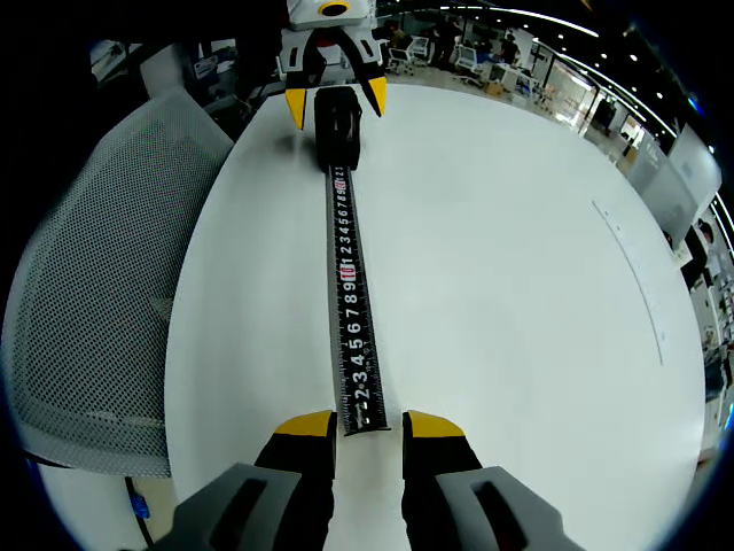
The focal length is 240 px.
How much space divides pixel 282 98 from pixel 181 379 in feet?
1.776

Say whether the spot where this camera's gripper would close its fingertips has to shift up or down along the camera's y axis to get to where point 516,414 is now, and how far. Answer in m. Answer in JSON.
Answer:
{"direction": "down", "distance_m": 0.027}

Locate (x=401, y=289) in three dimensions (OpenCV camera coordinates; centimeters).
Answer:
(2.3, -0.1, 17.5)

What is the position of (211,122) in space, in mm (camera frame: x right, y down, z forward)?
(-254, -272, 256)

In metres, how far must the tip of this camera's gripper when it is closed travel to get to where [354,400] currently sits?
0.012

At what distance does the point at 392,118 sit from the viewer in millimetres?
299

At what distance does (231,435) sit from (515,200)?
13.66 inches

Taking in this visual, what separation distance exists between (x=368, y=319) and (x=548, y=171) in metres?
0.375

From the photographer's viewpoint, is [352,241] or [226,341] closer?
[226,341]

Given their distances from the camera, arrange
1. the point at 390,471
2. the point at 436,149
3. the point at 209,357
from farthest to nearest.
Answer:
the point at 436,149 → the point at 209,357 → the point at 390,471

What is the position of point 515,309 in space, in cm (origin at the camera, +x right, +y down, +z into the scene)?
(11.8, 1.4, 17.1)

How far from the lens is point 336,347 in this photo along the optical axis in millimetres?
150

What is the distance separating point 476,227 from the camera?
205 millimetres

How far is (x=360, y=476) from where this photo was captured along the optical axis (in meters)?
0.118

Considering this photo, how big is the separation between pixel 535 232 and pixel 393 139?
0.205 m

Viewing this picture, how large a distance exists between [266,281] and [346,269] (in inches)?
2.48

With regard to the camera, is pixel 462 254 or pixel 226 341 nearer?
pixel 226 341

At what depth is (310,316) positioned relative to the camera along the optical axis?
164 mm

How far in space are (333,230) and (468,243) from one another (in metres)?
0.116

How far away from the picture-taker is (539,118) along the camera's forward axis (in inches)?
16.46

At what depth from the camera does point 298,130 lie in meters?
0.281

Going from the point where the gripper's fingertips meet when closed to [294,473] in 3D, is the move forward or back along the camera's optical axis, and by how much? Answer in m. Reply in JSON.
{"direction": "back", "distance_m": 0.072}

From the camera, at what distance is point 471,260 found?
189 mm

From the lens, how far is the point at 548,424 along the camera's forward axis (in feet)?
0.427

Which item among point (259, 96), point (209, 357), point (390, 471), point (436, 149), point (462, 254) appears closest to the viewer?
point (390, 471)

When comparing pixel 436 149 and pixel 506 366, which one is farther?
pixel 436 149

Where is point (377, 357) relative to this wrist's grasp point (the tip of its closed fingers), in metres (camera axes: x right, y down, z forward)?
(0.001, -0.019, 0.027)
